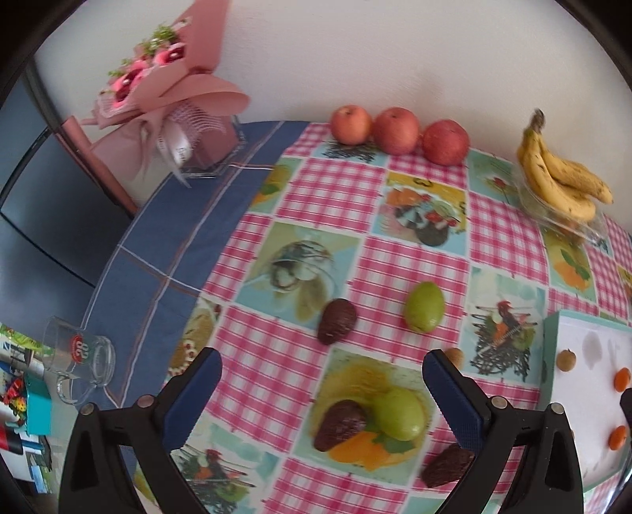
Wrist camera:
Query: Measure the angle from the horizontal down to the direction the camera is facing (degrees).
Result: 58 deg.
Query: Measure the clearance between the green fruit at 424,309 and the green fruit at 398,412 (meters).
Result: 0.051 m.
